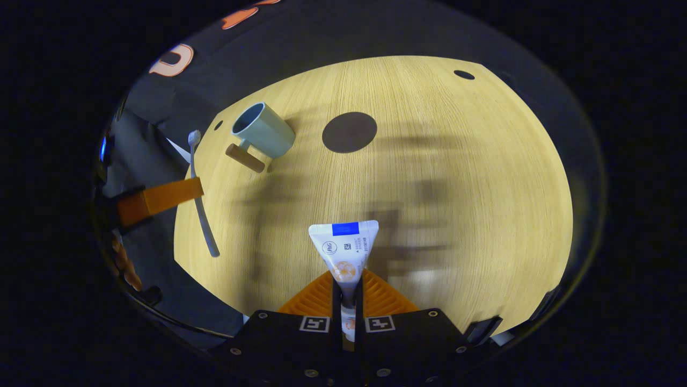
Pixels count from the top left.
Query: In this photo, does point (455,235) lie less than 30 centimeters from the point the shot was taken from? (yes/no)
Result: yes
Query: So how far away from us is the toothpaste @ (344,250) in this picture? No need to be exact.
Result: 12 centimeters
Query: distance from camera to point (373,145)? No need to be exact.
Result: 25 centimeters
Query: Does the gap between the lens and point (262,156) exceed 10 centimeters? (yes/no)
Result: yes
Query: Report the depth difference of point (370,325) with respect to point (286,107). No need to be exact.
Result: -29 centimeters
